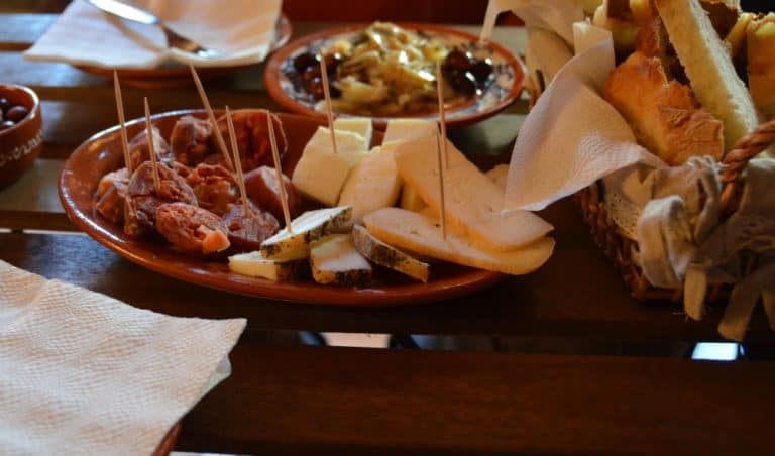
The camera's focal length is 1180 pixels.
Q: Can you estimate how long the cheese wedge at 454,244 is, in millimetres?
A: Around 103mm, longest side.
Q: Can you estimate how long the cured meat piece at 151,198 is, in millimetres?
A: Around 43mm, longest side.
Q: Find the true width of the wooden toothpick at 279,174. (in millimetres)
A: roughly 2mm
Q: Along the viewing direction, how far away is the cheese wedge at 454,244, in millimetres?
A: About 659mm from the camera.
